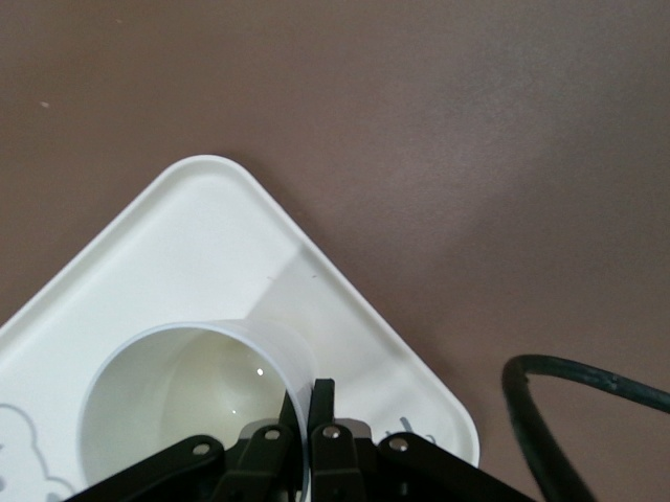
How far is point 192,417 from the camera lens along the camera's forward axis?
190mm

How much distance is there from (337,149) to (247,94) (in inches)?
2.36

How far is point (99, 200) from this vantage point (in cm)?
23.0

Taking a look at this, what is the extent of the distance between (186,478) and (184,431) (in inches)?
3.65

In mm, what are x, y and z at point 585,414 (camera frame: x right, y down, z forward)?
(127, 83, 205)

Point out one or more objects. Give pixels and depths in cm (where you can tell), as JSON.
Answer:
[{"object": "black cable", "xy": [586, 382]}, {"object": "bear tray", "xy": [209, 230], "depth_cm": 22.1}]

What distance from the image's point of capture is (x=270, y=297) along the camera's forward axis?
0.22 meters

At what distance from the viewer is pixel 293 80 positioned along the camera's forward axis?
0.736 feet

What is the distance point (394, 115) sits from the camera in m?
0.22

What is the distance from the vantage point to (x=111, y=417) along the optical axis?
14.8 cm

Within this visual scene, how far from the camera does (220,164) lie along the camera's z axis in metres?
0.21

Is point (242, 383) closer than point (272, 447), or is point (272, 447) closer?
point (272, 447)

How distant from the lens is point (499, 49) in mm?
216

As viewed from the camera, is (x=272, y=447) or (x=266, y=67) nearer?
(x=272, y=447)

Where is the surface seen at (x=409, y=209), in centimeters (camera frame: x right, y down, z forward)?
(3.9, -2.3, 21.7)

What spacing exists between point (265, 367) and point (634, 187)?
0.21 metres

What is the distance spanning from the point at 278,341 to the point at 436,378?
0.268ft
